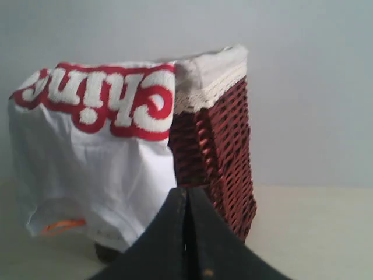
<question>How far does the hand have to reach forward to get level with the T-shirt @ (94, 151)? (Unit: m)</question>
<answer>0.197 m</answer>
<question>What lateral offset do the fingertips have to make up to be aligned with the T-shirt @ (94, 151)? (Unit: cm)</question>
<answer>10.1 cm to the left</answer>
